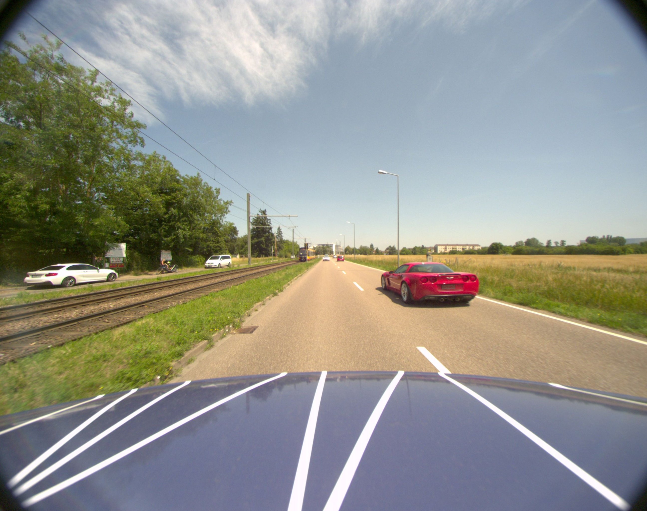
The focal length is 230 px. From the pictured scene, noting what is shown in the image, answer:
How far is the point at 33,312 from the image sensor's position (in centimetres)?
754

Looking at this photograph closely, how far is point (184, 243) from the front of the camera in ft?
91.1

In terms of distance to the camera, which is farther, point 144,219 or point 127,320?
point 144,219

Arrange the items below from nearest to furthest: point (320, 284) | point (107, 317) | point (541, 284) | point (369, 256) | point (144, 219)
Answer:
point (107, 317) → point (541, 284) → point (320, 284) → point (144, 219) → point (369, 256)

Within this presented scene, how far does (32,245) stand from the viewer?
50.7 ft

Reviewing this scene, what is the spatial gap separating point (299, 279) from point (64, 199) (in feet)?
58.1

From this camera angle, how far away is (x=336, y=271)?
2323 centimetres

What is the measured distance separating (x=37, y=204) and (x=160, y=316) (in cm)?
1356

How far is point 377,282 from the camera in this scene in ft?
42.3

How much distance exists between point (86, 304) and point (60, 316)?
197 centimetres

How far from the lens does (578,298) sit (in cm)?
619

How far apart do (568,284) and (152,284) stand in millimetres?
19632

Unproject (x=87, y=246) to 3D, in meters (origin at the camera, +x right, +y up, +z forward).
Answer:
(-17.77, 0.87, 17.03)

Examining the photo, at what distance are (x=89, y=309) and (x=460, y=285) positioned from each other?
455 inches

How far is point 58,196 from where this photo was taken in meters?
13.6

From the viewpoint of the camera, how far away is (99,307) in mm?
8362

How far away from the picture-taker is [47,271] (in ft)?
43.4

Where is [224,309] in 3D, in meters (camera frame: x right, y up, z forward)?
(-2.83, -1.45, 6.39)

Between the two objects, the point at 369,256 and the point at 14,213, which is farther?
the point at 369,256

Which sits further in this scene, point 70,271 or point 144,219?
point 144,219

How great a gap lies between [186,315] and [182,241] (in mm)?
25161

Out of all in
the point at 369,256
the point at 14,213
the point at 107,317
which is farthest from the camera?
the point at 369,256

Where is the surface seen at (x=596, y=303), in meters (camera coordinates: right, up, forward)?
(6.86, -1.15, 5.72)
